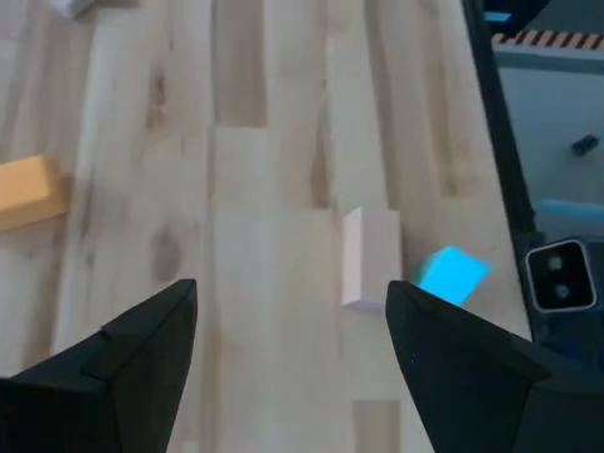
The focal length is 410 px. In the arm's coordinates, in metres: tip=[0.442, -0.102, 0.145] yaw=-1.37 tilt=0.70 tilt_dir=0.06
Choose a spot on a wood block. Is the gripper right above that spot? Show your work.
Wood block: at (0, 196)
Where the gripper would land: (251, 344)
Gap right in the image ~ -0.150 m
Gap up in the image ~ 0.080 m
Image right, in the arm's axes = (cos(yaw), sin(yaw)) = (cos(-1.37), sin(-1.37)) = (0.199, -0.980)
Image up, in the arm's axes = (-sin(yaw), cos(yaw)) = (0.980, 0.199)
Move = gap right * image right + gap up * image up = -0.150 * (0.199, -0.980) + 0.080 * (0.980, 0.199) = (0.049, 0.163) m
Target = tip + move = (0.442, -0.102) + (0.049, 0.163) = (0.491, 0.061) m
Distance to move = sqrt(0.049**2 + 0.163**2) = 0.170 m
Lined up (within 0.02 m)? 0.170 >= 0.02, so no
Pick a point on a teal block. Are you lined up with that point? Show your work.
Teal block: at (453, 274)
Where the gripper would land: (251, 344)
Gap right in the image ~ 0.123 m
Gap up in the image ~ 0.039 m
Image right, in the arm's axes = (cos(yaw), sin(yaw)) = (cos(-1.37), sin(-1.37)) = (0.199, -0.980)
Image up, in the arm's axes = (-sin(yaw), cos(yaw)) = (0.980, 0.199)
Move = gap right * image right + gap up * image up = 0.123 * (0.199, -0.980) + 0.039 * (0.980, 0.199) = (0.063, -0.113) m
Target = tip + move = (0.442, -0.102) + (0.063, -0.113) = (0.505, -0.215) m
Distance to move = sqrt(0.063**2 + (-0.113)**2) = 0.129 m
Lined up (within 0.02 m)? 0.129 >= 0.02, so no
